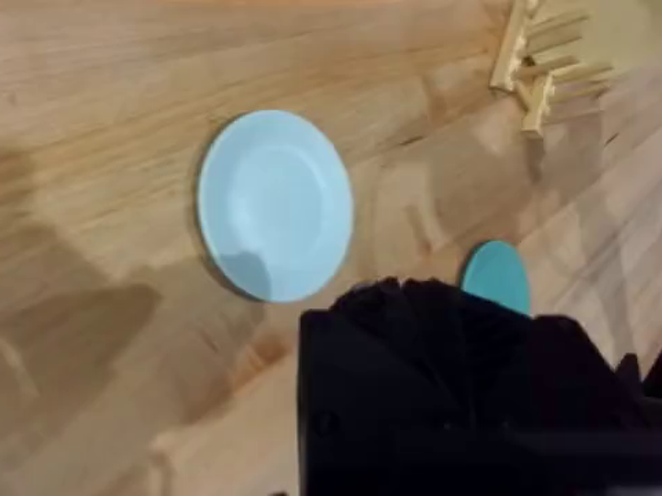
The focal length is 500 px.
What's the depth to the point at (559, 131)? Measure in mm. 577mm.
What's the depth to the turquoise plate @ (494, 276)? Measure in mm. 468mm.
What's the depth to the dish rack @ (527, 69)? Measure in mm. 521mm.
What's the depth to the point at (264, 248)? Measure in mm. 296mm.
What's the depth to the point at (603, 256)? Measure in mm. 652mm.
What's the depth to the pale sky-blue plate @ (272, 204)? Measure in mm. 301mm.
